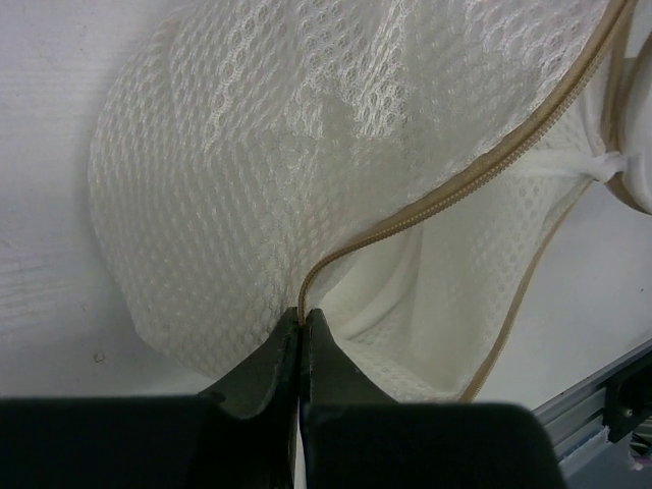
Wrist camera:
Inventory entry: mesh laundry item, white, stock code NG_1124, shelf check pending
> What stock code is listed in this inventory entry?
NG_1124
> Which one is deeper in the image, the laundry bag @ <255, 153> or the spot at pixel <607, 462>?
The spot at pixel <607, 462>.
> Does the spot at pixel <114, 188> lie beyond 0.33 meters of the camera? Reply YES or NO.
NO.
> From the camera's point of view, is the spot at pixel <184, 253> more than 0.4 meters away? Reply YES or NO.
NO.
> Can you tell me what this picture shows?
A dark two-fingered gripper is at the tan edging of a white mesh fabric item lying on a pale surface.
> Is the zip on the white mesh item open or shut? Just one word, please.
Open
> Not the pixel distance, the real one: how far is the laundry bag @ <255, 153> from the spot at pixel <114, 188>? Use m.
Approx. 0.053 meters.
